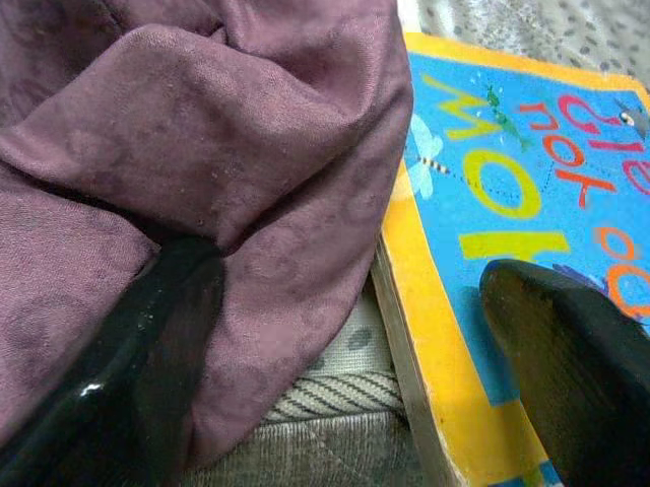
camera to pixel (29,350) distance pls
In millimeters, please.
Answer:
69 millimeters.
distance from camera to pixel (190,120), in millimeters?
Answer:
78 millimeters.
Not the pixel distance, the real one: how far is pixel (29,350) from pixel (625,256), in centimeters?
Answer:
16.2 centimeters.
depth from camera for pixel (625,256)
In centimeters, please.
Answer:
13.3 centimeters.
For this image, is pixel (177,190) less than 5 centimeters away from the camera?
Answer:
No.
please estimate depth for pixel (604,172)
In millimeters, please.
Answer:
156 millimeters.
